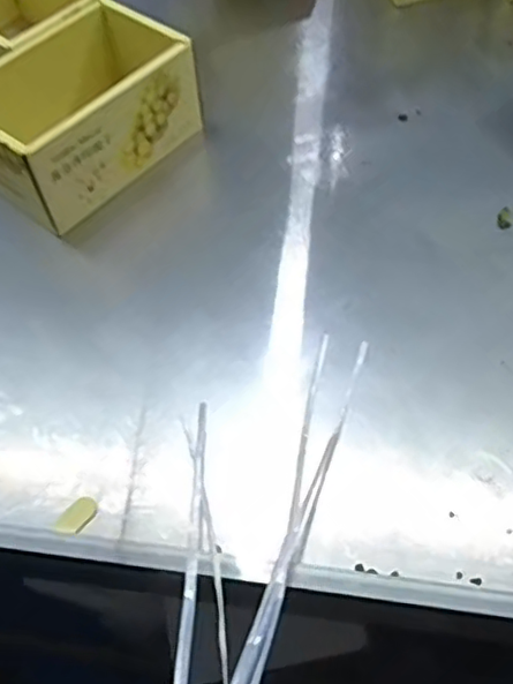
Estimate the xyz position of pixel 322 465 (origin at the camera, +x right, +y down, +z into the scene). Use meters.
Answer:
(0.055, 0.104, 0.562)

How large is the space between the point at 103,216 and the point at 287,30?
18.05 inches

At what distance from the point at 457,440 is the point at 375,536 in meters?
0.112

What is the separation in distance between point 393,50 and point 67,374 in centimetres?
63.3

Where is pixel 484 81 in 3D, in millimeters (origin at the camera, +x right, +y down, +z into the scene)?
(282, -319, 859)

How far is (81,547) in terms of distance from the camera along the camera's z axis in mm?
505

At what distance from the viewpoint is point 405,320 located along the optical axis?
64.8cm

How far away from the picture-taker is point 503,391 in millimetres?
594

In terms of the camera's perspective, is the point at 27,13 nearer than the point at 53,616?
Yes

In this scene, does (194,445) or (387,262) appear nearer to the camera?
(194,445)

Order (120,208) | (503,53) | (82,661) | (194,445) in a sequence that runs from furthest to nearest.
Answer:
(82,661)
(503,53)
(120,208)
(194,445)

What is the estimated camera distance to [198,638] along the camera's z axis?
17.87 inches

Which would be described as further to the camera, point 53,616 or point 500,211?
point 53,616

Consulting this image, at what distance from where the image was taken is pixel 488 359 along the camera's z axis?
2.035 feet

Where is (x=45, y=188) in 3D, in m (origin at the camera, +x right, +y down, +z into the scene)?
(-0.207, -0.149, 0.685)

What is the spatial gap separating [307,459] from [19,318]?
13.10 inches

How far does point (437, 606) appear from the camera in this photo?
471 mm

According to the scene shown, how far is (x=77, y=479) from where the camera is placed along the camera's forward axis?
0.567 meters

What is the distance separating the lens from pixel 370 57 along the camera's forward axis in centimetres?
93.3

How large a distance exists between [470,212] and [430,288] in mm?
113

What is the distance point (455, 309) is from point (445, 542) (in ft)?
0.777

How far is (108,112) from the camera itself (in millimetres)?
707

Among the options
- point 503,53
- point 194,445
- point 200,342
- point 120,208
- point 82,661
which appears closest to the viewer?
point 194,445
